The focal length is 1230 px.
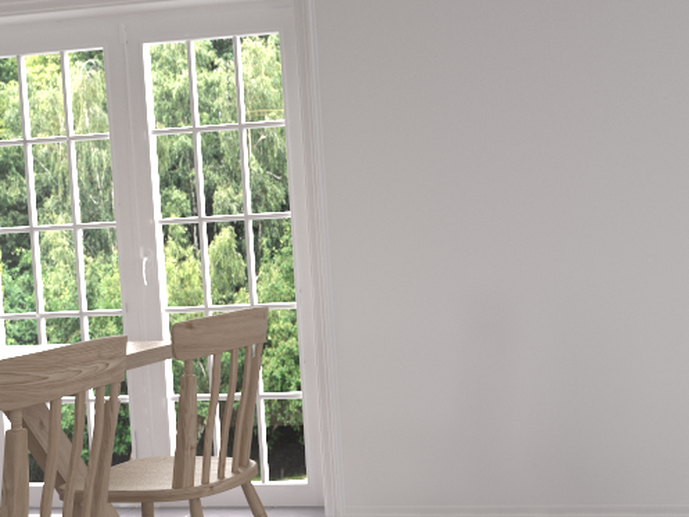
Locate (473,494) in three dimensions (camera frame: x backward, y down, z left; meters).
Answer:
(-4.51, 0.87, -0.48)

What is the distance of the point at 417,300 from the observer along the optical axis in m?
4.55

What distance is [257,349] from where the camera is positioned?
3409mm

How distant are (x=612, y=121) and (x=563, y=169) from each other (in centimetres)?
24

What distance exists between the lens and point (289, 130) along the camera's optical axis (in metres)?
4.88

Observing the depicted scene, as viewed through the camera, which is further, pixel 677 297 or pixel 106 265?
pixel 106 265

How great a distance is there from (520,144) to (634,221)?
49 centimetres

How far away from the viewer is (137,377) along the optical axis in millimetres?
5143

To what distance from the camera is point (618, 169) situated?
4294 millimetres

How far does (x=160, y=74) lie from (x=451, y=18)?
50.3 inches

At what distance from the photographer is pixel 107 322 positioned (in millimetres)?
5197

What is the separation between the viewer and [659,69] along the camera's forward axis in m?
4.24

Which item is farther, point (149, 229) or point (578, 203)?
point (149, 229)

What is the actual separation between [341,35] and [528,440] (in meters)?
1.64

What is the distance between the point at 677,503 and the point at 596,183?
1.18 m

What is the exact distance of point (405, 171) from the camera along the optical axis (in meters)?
4.54

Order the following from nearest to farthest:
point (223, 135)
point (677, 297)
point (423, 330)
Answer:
point (677, 297), point (423, 330), point (223, 135)

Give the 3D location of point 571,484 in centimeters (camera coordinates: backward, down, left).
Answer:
(-439, 82, -82)

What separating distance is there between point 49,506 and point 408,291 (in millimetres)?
2245

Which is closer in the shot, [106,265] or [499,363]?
[499,363]

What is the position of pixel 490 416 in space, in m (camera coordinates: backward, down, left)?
(-4.48, 0.58, -0.53)

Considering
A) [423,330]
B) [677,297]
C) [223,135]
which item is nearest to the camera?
[677,297]

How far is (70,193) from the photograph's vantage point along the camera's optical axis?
17.1 feet
